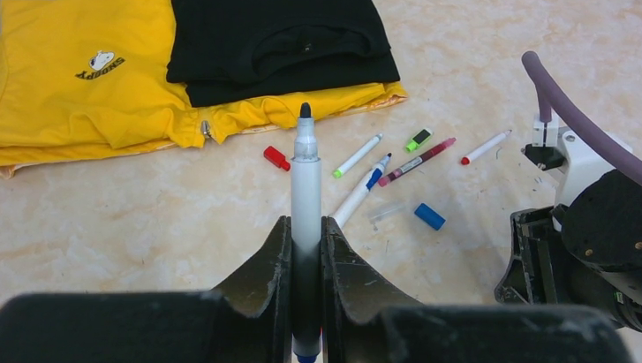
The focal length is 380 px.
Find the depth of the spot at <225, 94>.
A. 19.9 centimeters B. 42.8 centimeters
B.
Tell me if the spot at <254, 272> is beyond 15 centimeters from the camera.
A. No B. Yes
A.
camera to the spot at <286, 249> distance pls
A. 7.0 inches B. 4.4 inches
B.
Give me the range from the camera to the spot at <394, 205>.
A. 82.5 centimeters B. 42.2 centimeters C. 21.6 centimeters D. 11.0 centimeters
B.
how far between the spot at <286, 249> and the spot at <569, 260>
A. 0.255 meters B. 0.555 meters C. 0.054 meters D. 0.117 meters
A.
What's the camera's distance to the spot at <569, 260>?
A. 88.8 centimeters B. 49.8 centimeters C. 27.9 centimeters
C.
